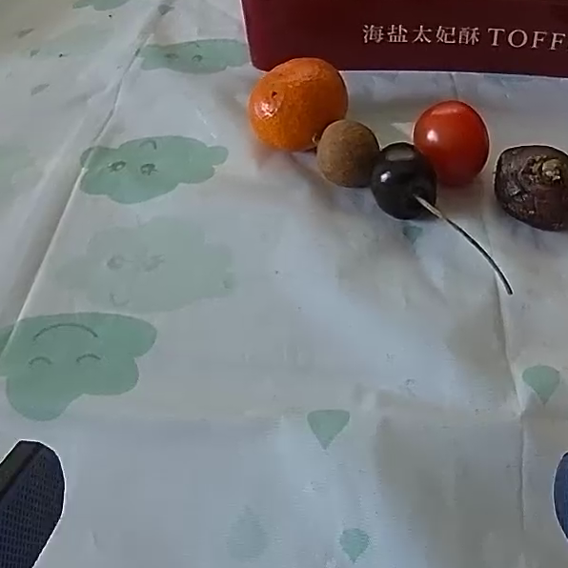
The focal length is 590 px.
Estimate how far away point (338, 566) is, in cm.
13.7
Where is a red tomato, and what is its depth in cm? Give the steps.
Position in the image: (450, 135)
Edge pixels: (431, 105), (477, 175)
Size in pixels = sqrt((477 - 431)**2 + (175 - 105)**2) = 84 px
Actual size ~ 3.1 cm
Distance from the camera = focal length * actual size / size in pixels = 590 * 3.1 / 84 = 21.8 cm
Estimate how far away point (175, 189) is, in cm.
23.3
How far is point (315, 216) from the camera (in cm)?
21.6
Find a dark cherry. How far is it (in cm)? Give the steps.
Position in the image: (402, 174)
Edge pixels: (403, 142), (403, 219)
Size in pixels = 219 - 142 = 77 px
Actual size ~ 2.7 cm
Distance from the camera = focal length * actual size / size in pixels = 590 * 2.7 / 77 = 20.7 cm
